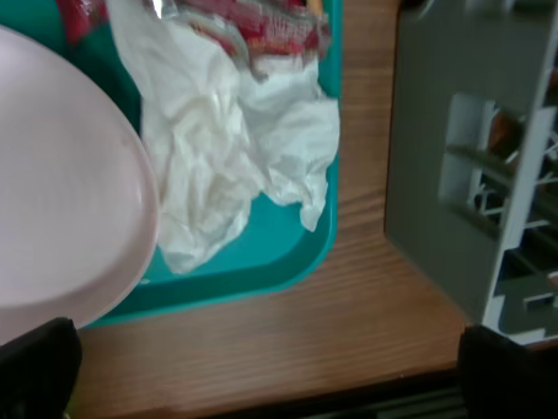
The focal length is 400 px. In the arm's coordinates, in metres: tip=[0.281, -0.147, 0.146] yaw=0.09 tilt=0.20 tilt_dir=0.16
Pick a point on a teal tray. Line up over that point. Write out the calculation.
Teal tray: at (275, 253)
Spot straight below the gripper: (222, 166)
Error right in the image ~ 0.038 m
Error up in the image ~ -0.082 m
Image right, in the arm's axes = (cos(yaw), sin(yaw)) = (cos(0.09), sin(0.09)) = (0.996, 0.090)
Image up, in the arm's axes = (-sin(yaw), cos(yaw)) = (-0.090, 0.996)
Move = error right * image right + error up * image up = 0.038 * (0.996, 0.090) + (-0.082) * (-0.090, 0.996) = (0.045, -0.078) m
Goal = tip + move = (0.281, -0.147) + (0.045, -0.078) = (0.326, -0.225) m
Distance to move = sqrt(0.045**2 + (-0.078)**2) = 0.090 m
Lined up before moving (within 0.02 m)? 0.090 >= 0.02, so no
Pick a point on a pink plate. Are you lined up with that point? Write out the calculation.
Pink plate: at (16, 193)
Spot straight below the gripper: (222, 166)
Error right in the image ~ -0.112 m
Error up in the image ~ -0.022 m
Image right, in the arm's axes = (cos(yaw), sin(yaw)) = (cos(0.09), sin(0.09)) = (0.996, 0.090)
Image up, in the arm's axes = (-sin(yaw), cos(yaw)) = (-0.090, 0.996)
Move = error right * image right + error up * image up = -0.112 * (0.996, 0.090) + (-0.022) * (-0.090, 0.996) = (-0.110, -0.032) m
Goal = tip + move = (0.281, -0.147) + (-0.110, -0.032) = (0.171, -0.179) m
Distance to move = sqrt((-0.110)**2 + (-0.032)**2) = 0.115 m
Lined up (within 0.02 m)? 0.115 >= 0.02, so no
